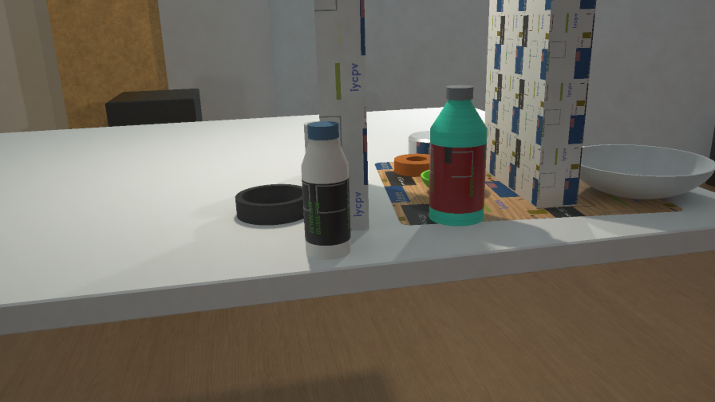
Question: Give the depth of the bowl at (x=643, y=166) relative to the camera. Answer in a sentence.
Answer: The estimated depth of the bowl at (x=643, y=166) from the camera is 81.1 centimetres.

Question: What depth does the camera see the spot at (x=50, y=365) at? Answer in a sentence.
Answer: Measured from the camera, the spot at (x=50, y=365) is 190.3 centimetres away.

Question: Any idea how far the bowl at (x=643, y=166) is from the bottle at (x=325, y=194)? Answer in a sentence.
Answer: The distance separating the bowl at (x=643, y=166) and the bottle at (x=325, y=194) is roughly 50.8 centimetres.

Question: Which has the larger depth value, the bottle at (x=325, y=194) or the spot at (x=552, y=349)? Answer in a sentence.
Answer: Of the bottle at (x=325, y=194) and the spot at (x=552, y=349), the camera is farther from the spot at (x=552, y=349).

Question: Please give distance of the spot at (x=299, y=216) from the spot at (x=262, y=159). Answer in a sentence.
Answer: The spot at (x=299, y=216) and the spot at (x=262, y=159) sit about 33.6 centimetres from each other.

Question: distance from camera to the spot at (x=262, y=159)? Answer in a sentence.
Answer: From where the picture was taken, the spot at (x=262, y=159) is about 99.2 centimetres away.

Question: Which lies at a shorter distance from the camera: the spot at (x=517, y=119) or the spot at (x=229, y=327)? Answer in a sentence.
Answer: Between the spot at (x=517, y=119) and the spot at (x=229, y=327), the lens is nearest to the spot at (x=517, y=119).

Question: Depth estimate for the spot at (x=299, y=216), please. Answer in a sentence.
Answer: In this image, the depth of the spot at (x=299, y=216) is roughly 68.3 centimetres.

